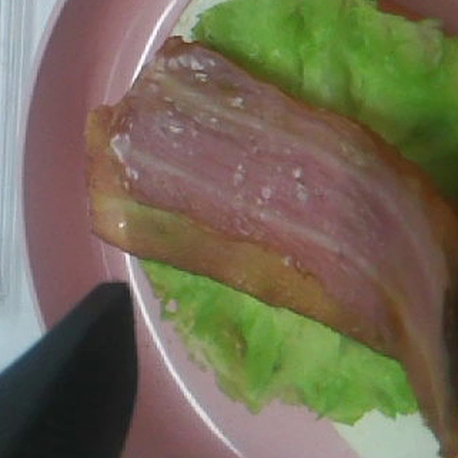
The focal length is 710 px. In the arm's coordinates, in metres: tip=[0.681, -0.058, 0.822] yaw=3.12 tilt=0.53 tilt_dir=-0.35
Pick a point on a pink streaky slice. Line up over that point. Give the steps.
Pink streaky slice: at (283, 201)
Going straight down, the gripper lands at: (425, 201)
Gap right in the image ≈ -0.027 m
Gap up in the image ≈ 0.003 m
Image right, in the arm's axes = (cos(yaw), sin(yaw)) = (cos(3.12), sin(3.12)) = (-1.000, 0.022)
Image up, in the arm's axes = (-sin(yaw), cos(yaw)) = (-0.022, -1.000)
Move = gap right · image right + gap up · image up = -0.027 · (-1.000, 0.022) + 0.003 · (-0.022, -1.000) = (0.027, -0.004) m
Goal = tip + move = (0.681, -0.058) + (0.027, -0.004) = (0.708, -0.062) m
Distance to move = √(0.027² + (-0.004)²) = 0.027 m
Lined up to begin with (within 0.02 m)? 0.027 ≥ 0.02, so no
